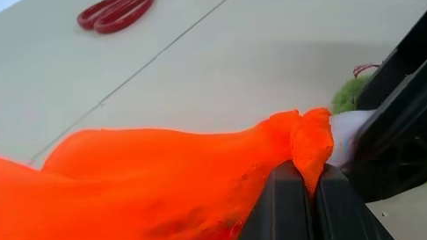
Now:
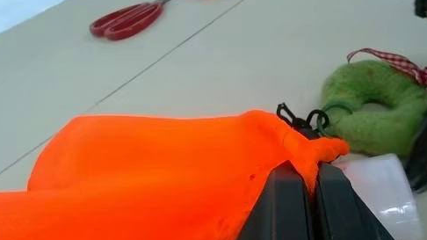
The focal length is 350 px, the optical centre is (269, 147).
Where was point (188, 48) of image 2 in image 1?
[183, 44]
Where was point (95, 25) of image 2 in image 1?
[82, 16]
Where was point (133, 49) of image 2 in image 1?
[126, 44]
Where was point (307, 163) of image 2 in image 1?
on the gripper
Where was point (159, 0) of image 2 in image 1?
out of view
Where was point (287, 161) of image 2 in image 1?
on the gripper
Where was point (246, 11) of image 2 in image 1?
[243, 1]
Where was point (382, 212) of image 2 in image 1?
out of view
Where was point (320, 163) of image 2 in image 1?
on the gripper
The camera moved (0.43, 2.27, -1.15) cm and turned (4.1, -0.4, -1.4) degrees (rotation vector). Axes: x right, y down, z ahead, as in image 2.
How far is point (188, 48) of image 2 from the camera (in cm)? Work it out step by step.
Match in image 1: (183, 44)
Lens distortion: small
With the camera's turn undone = (183, 44) rotated by (-4.1, 0.4, 1.4) degrees = (189, 69)
Parallax in y = 69 - 48 = 21 px
Pixels from centre = 69 - 147 = -78 px
Depth = (focal length * move down - pixels from centre * move ahead) / parallax = (350 * 2.27 - (-78) * (-1.15)) / 21 = (794.5 - 89.7) / 21 = 704.8 / 21 = 33.6 cm
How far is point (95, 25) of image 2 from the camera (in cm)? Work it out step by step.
Match in image 1: (82, 16)
Lens distortion: small
With the camera's turn undone = (82, 16) rotated by (-4.1, 0.4, 1.4) degrees = (92, 40)
Parallax in y = 40 - 25 = 15 px
Pixels from centre = 40 - 147 = -107 px
Depth = (focal length * move down - pixels from centre * move ahead) / parallax = (350 * 2.27 - (-107) * (-1.15)) / 15 = (794.5 - 123.05) / 15 = 671.45 / 15 = 44.8 cm
